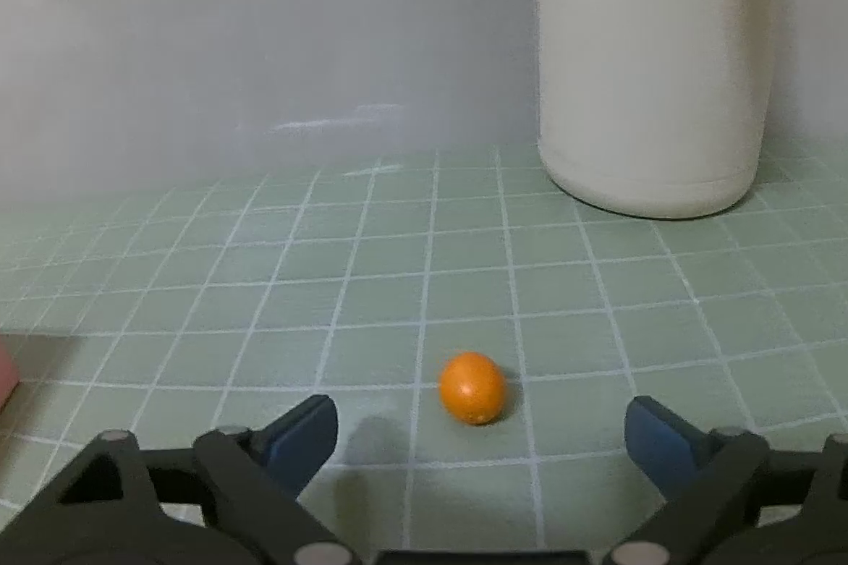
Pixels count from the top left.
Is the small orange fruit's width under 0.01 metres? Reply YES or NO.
NO

